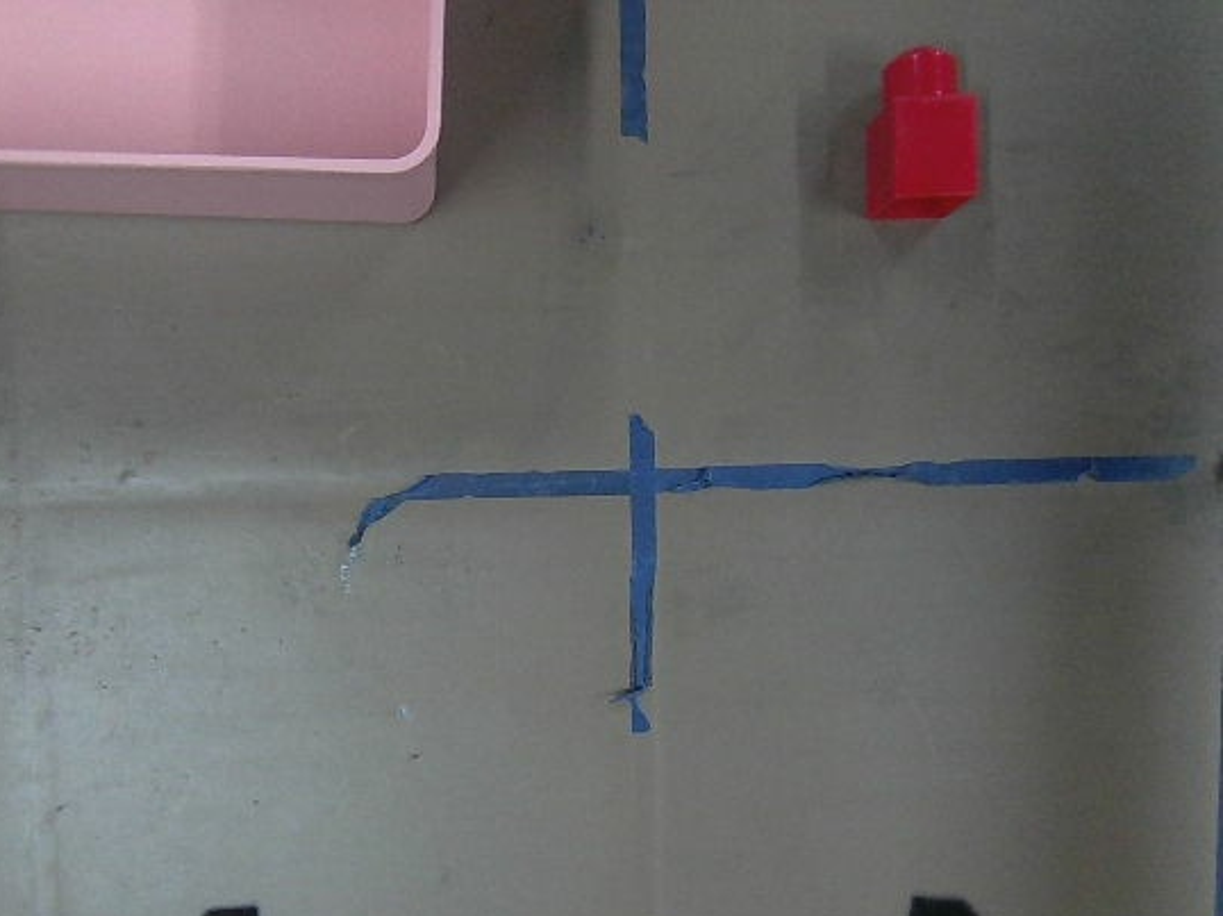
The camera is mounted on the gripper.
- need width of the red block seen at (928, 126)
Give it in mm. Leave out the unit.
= 38
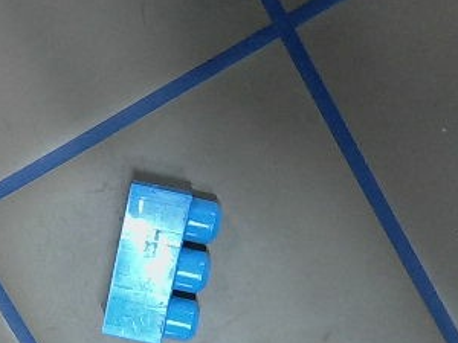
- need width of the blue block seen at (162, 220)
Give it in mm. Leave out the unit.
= 57
